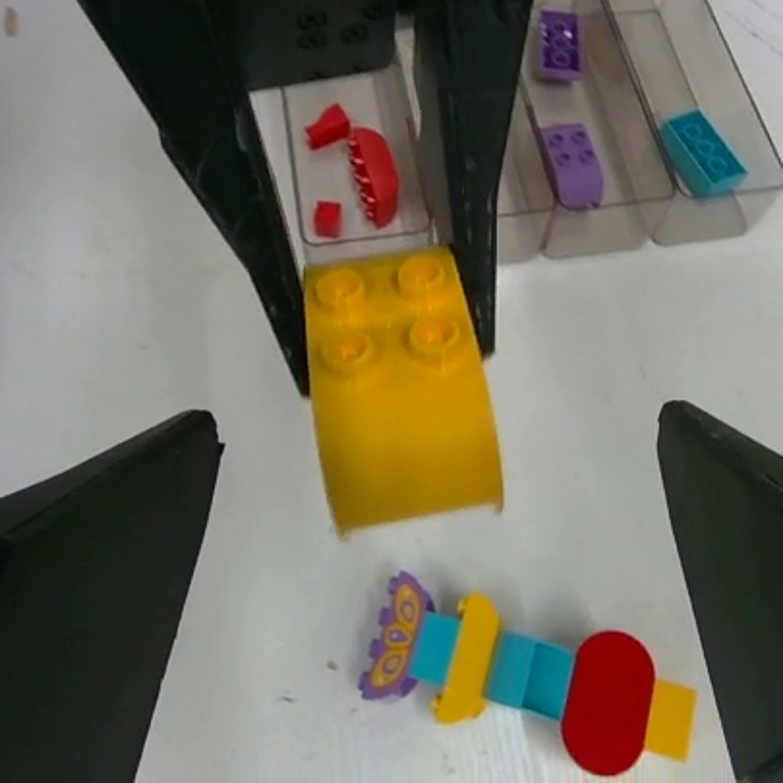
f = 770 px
To reach the teal plastic brick at (435, 638), which is stationary, would the yellow brick at (397, 377) move closer to the camera or farther from the camera?
Answer: farther
Quick one: left or right to line the gripper up with the purple lego at (573, 165)?
Answer: right
I need the image direction: is the purple lego at (573, 165) up or down from the yellow brick at (397, 377) in this shot?
Answer: up
To back the gripper away from the small purple plastic brick at (389, 681) along the image's horizontal axis, should it move left or right?
Answer: right
